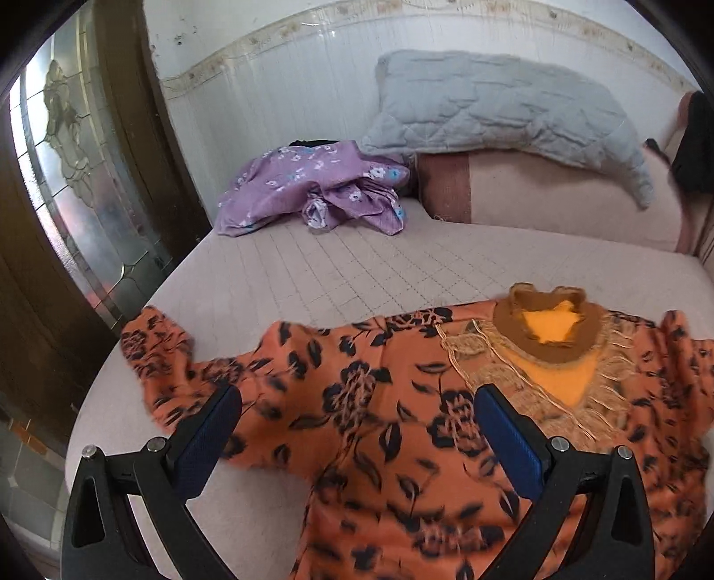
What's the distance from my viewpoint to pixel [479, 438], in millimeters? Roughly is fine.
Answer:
201 mm
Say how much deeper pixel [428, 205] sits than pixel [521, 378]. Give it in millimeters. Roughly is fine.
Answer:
297 mm
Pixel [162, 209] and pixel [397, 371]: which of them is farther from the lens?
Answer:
Pixel [162, 209]
